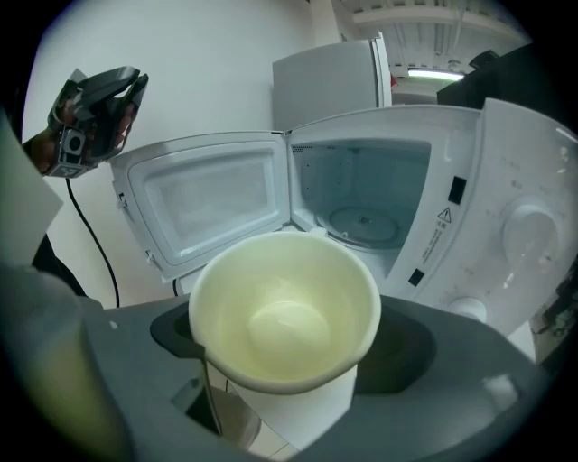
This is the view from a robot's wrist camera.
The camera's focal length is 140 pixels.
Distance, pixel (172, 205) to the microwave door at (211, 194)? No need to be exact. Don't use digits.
Eight centimetres.
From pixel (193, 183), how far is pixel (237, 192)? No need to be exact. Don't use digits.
Nine centimetres.
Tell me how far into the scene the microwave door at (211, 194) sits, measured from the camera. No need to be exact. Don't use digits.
Twenty-five centimetres.
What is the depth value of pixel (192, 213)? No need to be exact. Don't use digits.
Twenty-three centimetres.
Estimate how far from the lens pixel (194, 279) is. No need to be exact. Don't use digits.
Twenty-five centimetres.
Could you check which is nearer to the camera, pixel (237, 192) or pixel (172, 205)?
Pixel (172, 205).
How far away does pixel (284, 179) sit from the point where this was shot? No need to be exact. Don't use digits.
Thirty-four centimetres.
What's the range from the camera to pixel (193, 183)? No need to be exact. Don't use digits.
Twenty-two centimetres.
